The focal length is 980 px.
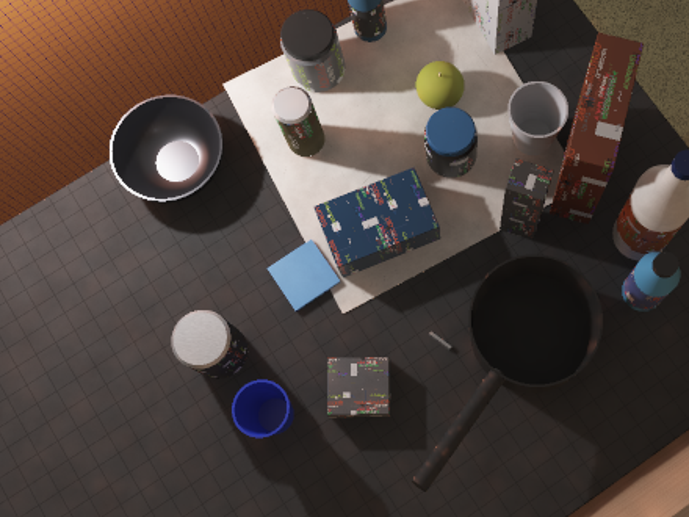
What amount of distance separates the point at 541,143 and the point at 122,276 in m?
0.60

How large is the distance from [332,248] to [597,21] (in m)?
1.38

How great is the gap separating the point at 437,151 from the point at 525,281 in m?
0.22

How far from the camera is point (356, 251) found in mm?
1302

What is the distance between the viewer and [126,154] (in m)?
1.41

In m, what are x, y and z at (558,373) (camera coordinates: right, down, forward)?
(0.285, 0.154, 1.293)

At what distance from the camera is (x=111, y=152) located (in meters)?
1.38

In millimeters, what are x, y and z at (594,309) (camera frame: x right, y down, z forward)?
(323, 67, 1249)

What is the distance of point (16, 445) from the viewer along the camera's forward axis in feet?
4.46

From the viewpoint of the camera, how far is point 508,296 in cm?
132.5

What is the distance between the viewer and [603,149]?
1118 millimetres

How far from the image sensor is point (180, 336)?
4.119ft

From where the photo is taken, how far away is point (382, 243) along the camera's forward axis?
1.30 m

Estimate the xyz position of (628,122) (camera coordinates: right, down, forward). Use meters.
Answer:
(0.406, -0.194, 1.368)

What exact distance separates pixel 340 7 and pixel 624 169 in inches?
31.65

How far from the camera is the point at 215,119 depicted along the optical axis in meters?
1.37
